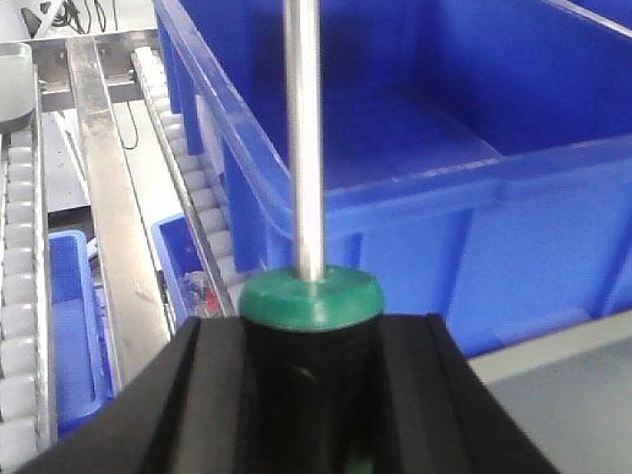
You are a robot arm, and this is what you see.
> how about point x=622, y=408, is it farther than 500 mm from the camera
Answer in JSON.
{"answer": false}
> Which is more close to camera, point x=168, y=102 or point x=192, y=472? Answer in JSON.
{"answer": "point x=192, y=472"}
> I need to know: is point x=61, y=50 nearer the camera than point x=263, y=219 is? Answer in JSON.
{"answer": false}
